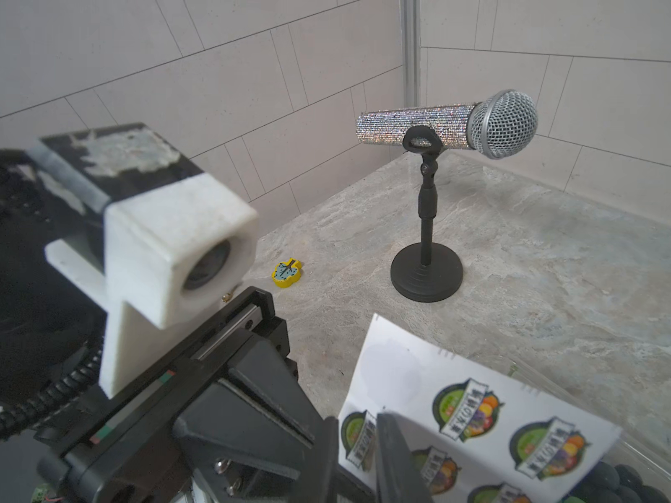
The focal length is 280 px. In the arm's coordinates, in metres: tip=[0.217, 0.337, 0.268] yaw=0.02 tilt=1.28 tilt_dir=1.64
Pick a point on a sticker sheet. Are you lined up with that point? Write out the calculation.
Sticker sheet: at (501, 444)
Going straight down, the gripper lands at: (358, 428)
Offset right in the picture: about 0.041 m
Offset up in the picture: about -0.009 m
Picture right, in the arm's axes = (cos(yaw), sin(yaw)) = (cos(0.02), sin(0.02)) = (1.000, 0.020)
Picture up, in the arm's axes = (-sin(yaw), cos(yaw)) = (-0.020, 1.000)
Move = offset right * picture right + offset up * picture up = 0.041 * (1.000, 0.020) + (-0.009) * (-0.020, 1.000) = (0.041, -0.008) m
New position = tip + move = (0.217, 0.337) + (0.041, -0.008) = (0.258, 0.329) m
Length of the move = sqrt(0.041^2 + (-0.008)^2) = 0.042 m
Lined up (within 0.02 m)? 0.042 >= 0.02, so no
